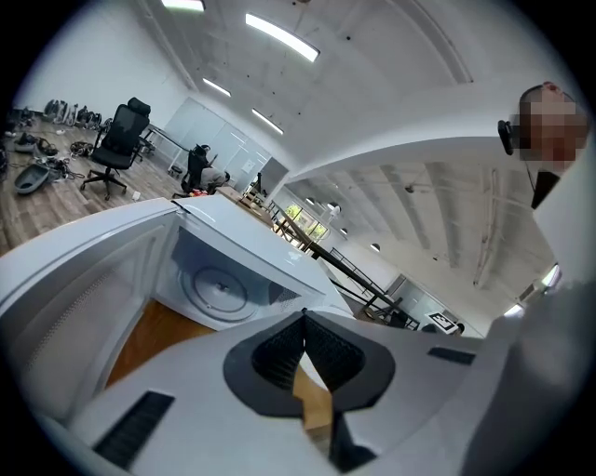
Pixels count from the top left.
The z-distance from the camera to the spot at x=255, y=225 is 0.40 metres.
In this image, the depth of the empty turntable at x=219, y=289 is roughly 0.37 metres.
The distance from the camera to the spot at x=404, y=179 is 3.03 metres.
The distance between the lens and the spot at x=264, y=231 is 0.41 metres.
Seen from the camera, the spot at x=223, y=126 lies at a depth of 3.83 metres.
